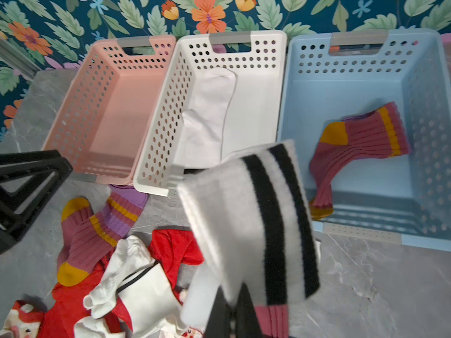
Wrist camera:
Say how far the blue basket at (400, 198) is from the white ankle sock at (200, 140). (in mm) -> 343 millimeters
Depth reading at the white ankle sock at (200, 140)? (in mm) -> 408 millimeters
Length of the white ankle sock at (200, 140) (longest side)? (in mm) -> 212 millimeters
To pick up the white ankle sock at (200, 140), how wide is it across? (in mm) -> 86 millimeters
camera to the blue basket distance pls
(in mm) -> 311 millimeters
